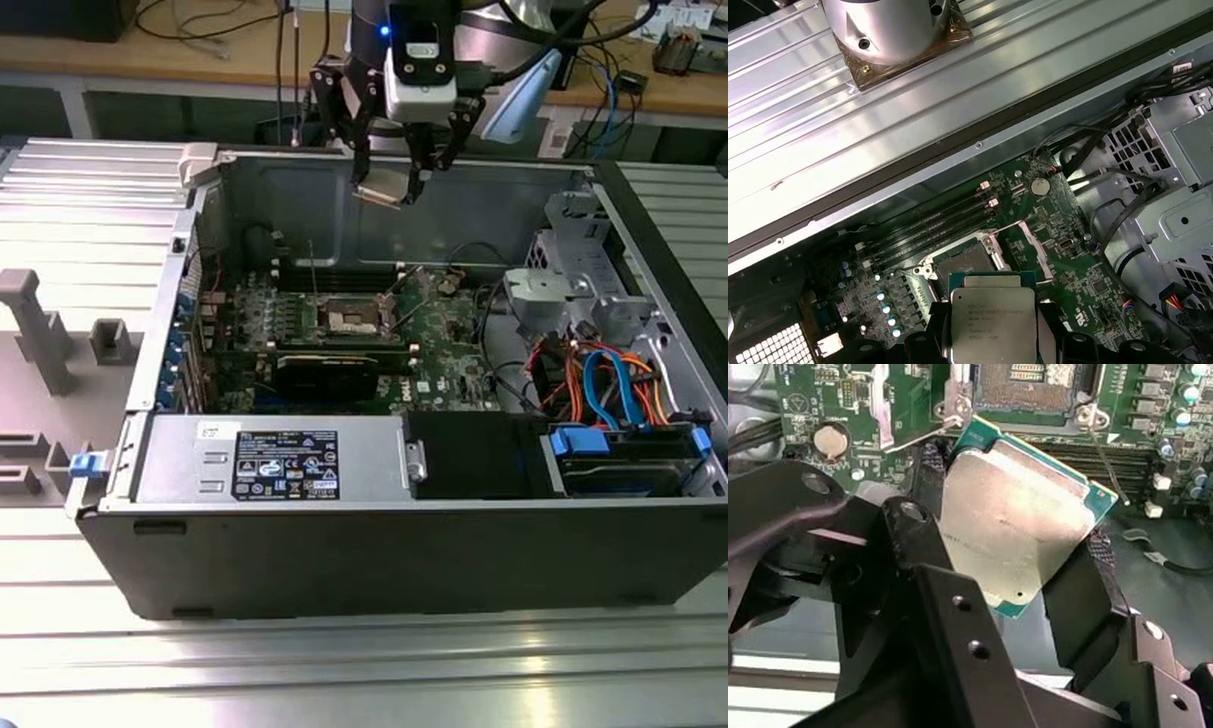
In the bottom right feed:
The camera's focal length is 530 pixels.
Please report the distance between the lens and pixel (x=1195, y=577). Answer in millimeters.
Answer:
Approx. 305 millimeters
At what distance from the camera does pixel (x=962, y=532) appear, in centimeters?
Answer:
Approx. 14.8 centimeters
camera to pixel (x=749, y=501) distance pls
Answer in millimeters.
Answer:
Approx. 91 millimeters
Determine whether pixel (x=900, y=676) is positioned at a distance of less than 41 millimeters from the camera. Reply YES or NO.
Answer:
NO
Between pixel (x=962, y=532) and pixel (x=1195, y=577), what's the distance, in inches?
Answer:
Approx. 8.1 inches
